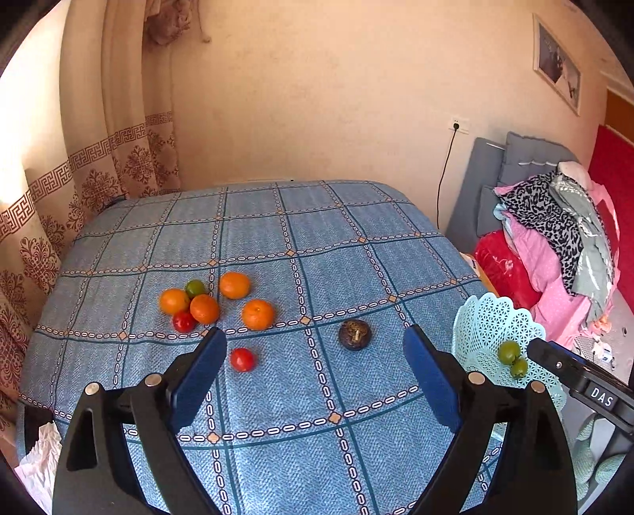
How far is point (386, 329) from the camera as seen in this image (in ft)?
0.97

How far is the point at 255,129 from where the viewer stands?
100.0 cm

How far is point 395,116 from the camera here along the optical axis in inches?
41.17

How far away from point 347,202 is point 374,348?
34.4cm

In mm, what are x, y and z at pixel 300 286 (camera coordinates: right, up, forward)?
(-20, -34, 340)

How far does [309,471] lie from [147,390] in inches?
7.63

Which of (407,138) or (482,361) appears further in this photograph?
(407,138)

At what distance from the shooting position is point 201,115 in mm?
892

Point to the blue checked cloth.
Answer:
(325, 253)

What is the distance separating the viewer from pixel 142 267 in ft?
1.09

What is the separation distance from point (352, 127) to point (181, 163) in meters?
0.87

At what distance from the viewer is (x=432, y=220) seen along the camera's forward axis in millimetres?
1540

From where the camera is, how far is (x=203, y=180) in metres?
1.11

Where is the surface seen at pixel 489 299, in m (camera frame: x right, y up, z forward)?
(0.239, -0.052, 0.268)

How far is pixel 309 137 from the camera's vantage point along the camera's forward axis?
1.07 metres

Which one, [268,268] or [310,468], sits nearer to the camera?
[310,468]

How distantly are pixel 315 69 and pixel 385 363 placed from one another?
1.15m

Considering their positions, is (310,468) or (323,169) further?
(323,169)
